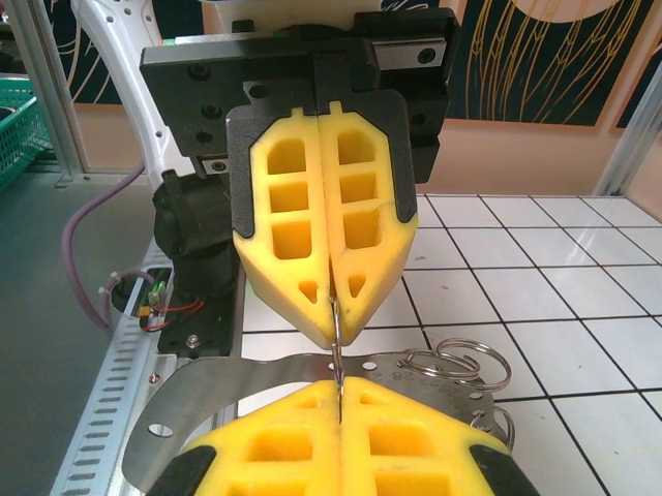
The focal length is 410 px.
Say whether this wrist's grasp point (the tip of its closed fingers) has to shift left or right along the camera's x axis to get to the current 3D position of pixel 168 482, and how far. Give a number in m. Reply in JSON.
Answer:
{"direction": "left", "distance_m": 0.025}

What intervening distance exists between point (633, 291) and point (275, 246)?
59.9cm

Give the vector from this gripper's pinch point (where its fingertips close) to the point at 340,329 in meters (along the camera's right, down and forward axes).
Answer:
(0.001, -0.014, 0.015)

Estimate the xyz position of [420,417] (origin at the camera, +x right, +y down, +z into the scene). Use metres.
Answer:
(0.016, 0.029, 0.071)

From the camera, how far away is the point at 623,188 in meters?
0.821

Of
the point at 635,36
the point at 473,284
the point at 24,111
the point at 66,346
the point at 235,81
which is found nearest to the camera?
the point at 235,81

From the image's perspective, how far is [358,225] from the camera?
0.115m

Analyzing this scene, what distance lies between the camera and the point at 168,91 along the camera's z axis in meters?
0.130

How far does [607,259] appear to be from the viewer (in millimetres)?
596

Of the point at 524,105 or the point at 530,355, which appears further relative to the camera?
the point at 524,105

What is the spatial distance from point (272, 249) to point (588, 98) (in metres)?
0.825

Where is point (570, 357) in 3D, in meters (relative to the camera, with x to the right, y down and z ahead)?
(0.260, 0.114, 0.440)

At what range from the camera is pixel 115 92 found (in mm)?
631

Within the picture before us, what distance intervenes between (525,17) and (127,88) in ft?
1.968

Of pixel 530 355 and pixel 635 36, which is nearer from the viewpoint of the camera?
pixel 530 355

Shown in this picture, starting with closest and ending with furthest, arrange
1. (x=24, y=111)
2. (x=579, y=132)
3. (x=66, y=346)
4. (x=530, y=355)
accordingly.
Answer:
1. (x=66, y=346)
2. (x=530, y=355)
3. (x=24, y=111)
4. (x=579, y=132)

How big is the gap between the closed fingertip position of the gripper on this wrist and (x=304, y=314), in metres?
0.025

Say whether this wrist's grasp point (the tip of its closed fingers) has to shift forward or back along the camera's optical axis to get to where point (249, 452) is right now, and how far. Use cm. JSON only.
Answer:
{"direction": "back", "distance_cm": 2.7}

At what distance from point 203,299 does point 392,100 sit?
0.374 meters

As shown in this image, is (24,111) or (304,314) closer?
(304,314)

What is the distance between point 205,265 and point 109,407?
152 mm

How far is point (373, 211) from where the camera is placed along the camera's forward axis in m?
0.113

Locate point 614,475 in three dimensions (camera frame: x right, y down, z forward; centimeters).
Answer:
(23.8, 18.7, 33.8)

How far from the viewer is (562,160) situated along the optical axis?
79.2 cm

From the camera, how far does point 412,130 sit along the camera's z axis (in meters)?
0.159

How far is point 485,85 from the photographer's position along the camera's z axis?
0.691 metres

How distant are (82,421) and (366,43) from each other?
37.1 cm
